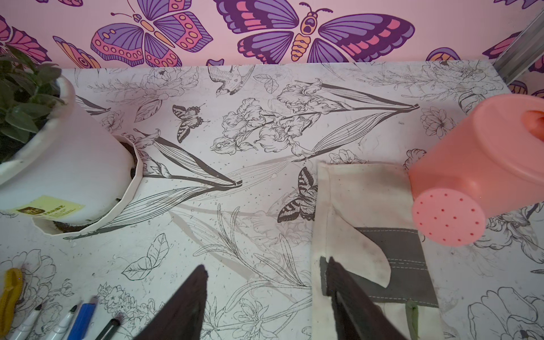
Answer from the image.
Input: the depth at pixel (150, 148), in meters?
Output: around 0.349 meters
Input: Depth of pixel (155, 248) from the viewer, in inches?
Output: around 10.5 inches
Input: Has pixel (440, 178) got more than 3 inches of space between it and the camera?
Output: yes
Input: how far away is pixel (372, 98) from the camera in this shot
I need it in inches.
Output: around 14.2 inches
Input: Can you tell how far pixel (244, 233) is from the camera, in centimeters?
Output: around 26.5 centimeters
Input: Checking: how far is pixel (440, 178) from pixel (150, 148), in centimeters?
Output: around 43.1 centimeters
